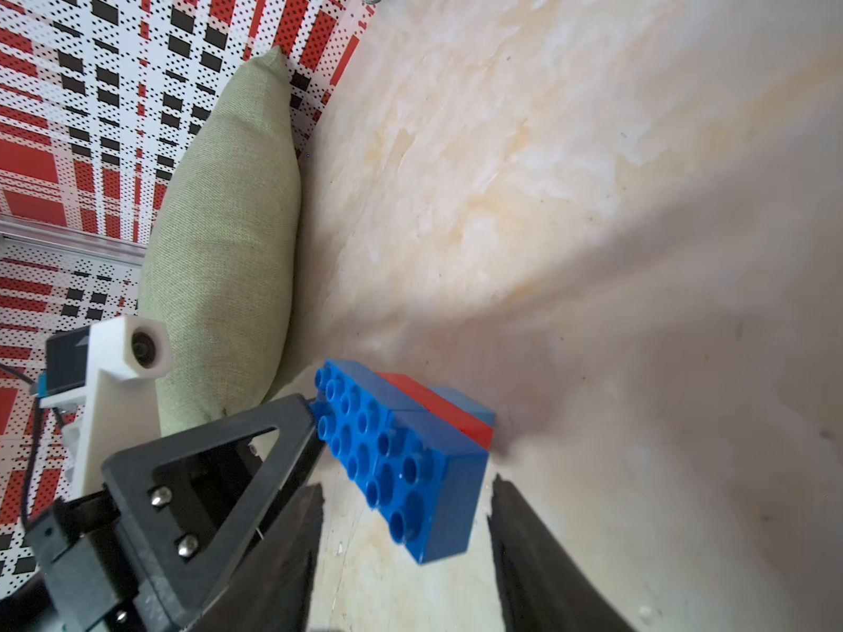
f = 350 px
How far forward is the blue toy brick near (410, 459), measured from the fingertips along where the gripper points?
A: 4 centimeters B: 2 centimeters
B

